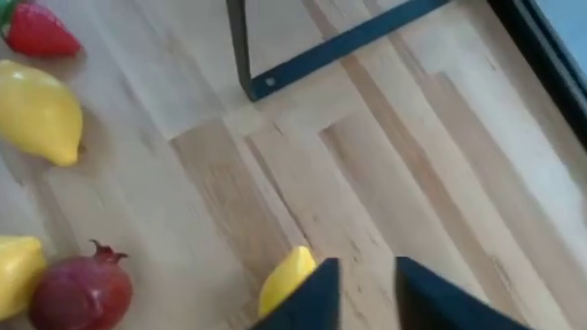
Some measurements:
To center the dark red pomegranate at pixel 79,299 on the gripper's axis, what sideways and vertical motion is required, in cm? The sideways and vertical offset from the gripper's axis to the dark red pomegranate at pixel 79,299 is 14 centimetres to the left and 6 centimetres down.
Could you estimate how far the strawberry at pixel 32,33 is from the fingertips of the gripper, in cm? The straight-line distance between the gripper tips and the strawberry at pixel 32,33 is 26 centimetres.
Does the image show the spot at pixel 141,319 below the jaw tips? Yes.
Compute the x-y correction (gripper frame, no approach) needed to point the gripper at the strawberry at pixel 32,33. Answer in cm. Aligning the claw with the strawberry at pixel 32,33 in the gripper's own frame takes 20 centimetres to the left and 7 centimetres up.
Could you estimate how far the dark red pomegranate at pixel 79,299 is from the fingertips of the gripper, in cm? The straight-line distance between the gripper tips and the dark red pomegranate at pixel 79,299 is 17 centimetres.
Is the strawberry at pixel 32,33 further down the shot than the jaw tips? No.
